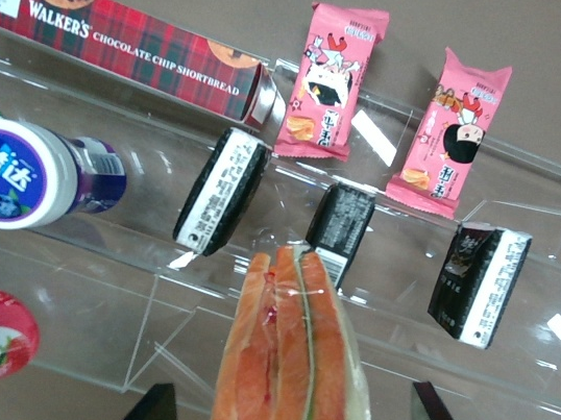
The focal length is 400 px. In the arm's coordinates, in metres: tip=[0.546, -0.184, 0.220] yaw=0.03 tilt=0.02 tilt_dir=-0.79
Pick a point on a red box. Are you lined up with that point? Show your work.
Red box: pixel (99, 31)
Spot straight below the gripper: (297, 386)
Gap right in the image ≈ -0.121 m
Gap up in the image ≈ 0.174 m
Image right, in the arm's axes = (cos(yaw), sin(yaw)) = (cos(0.03), sin(0.03)) = (1.000, 0.030)
Image up, in the arm's axes = (-sin(yaw), cos(yaw)) = (-0.030, 1.000)
Move = gap right × image right + gap up × image up = -0.121 × (1.000, 0.030) + 0.174 × (-0.030, 1.000) = (-0.126, 0.170) m
New position = tip + move = (0.546, -0.184) + (-0.126, 0.170) = (0.420, -0.014) m
Length of the move = √((-0.126)² + 0.170²) = 0.212 m
Lined up (within 0.02 m)? 0.212 ≥ 0.02, so no
